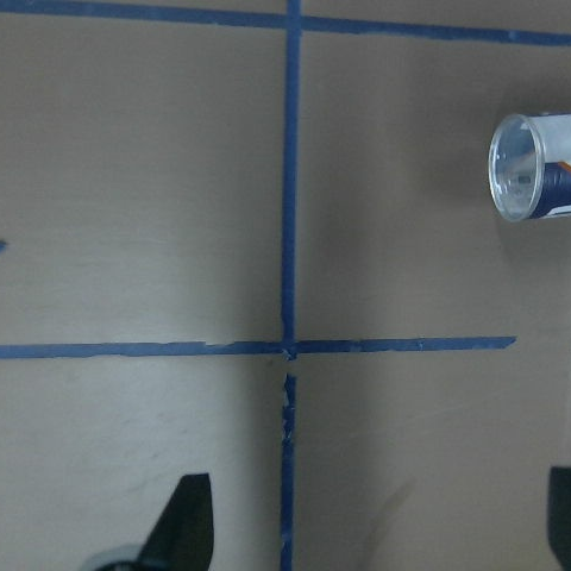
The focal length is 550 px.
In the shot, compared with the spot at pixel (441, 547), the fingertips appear higher.
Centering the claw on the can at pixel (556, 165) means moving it 5 inches right and 4 inches up.
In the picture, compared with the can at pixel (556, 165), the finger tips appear lower.
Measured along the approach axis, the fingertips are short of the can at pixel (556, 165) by 8 inches.
